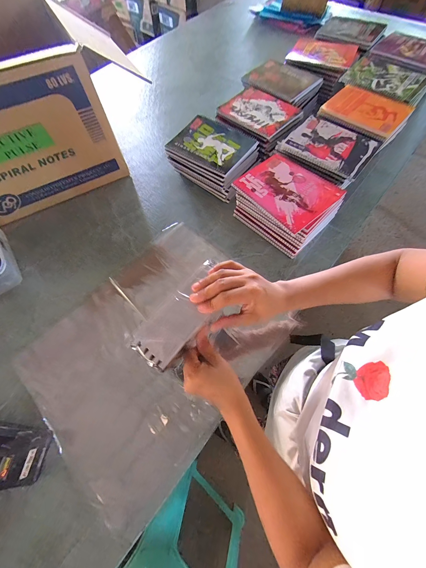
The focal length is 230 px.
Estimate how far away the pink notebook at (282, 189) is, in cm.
51.4
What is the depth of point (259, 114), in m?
0.613
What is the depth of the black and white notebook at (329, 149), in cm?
55.3
